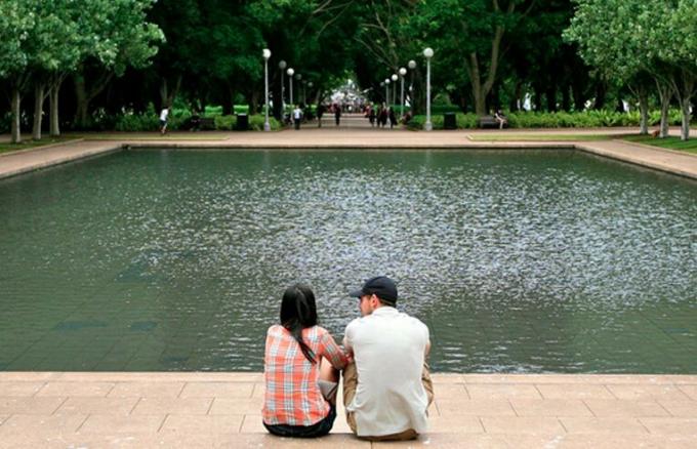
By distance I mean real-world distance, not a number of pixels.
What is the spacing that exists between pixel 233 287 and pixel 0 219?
7.77m

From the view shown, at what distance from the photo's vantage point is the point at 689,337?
32.6ft

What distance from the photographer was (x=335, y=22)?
6450 centimetres

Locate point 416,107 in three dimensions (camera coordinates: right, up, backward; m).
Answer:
(5.01, 8.62, -77.62)

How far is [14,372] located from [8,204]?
44.0 ft

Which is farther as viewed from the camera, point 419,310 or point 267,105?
point 267,105

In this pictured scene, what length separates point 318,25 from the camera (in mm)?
62531

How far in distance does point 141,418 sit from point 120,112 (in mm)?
57192

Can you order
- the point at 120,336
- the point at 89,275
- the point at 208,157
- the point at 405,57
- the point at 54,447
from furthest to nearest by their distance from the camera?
the point at 405,57 → the point at 208,157 → the point at 89,275 → the point at 120,336 → the point at 54,447

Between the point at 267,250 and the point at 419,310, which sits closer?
the point at 419,310

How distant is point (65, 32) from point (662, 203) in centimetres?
2376

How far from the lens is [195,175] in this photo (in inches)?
1073

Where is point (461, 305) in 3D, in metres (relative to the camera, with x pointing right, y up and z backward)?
(1.21, -0.87, -11.27)

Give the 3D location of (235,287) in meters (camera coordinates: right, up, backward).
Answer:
(-1.31, -0.73, -12.25)

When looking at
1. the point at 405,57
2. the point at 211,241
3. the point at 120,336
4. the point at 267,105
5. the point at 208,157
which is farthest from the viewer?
the point at 405,57

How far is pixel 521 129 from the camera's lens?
54.9 metres

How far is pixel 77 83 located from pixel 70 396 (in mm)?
47090

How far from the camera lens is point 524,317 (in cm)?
1075

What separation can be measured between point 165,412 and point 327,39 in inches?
2392

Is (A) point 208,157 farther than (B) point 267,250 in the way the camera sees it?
Yes

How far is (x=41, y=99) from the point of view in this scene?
41.8 meters

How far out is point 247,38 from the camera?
56.1 meters

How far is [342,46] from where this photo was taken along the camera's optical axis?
69.5 meters
